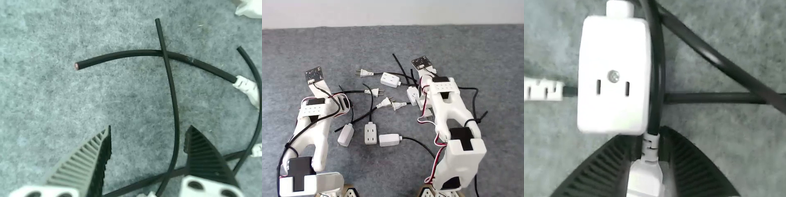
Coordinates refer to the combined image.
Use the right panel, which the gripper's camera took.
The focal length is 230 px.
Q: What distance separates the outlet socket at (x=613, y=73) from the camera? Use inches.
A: 3.8 inches
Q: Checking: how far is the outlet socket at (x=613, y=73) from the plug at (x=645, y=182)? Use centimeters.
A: 6.2 centimeters
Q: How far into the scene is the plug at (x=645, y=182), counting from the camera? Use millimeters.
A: 122 millimeters
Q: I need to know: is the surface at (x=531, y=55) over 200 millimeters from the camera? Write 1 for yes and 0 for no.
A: 0
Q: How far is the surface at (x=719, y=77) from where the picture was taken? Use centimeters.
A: 11.8 centimeters
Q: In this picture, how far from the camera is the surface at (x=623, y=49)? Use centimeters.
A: 9.3 centimeters
